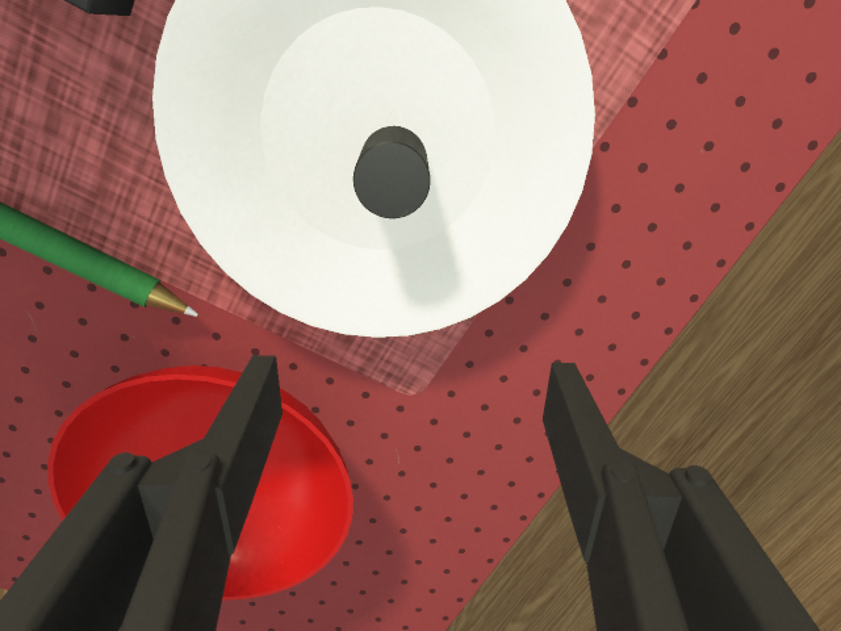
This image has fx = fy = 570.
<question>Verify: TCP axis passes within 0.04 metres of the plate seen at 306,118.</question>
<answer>no</answer>
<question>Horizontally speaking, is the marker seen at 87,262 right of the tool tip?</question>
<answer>no</answer>
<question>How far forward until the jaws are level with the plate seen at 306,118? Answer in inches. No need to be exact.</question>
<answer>~6 inches</answer>
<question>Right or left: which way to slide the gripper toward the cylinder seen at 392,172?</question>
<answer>left</answer>
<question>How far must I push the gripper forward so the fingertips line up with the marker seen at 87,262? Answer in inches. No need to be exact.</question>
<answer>~6 inches</answer>
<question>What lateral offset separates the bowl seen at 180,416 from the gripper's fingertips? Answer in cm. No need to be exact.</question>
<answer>left 15 centimetres</answer>
